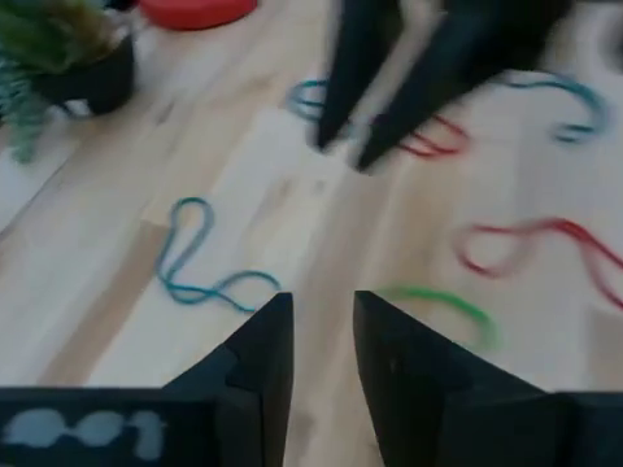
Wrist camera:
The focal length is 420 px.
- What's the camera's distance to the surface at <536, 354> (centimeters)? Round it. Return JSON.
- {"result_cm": 24}
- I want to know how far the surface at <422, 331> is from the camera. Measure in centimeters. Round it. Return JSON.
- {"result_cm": 8}
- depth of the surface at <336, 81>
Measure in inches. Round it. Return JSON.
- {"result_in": 6}
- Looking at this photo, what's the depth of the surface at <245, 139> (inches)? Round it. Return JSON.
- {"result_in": 14}
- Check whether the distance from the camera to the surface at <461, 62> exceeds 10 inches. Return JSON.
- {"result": false}
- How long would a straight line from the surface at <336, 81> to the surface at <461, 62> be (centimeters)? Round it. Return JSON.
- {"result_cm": 4}
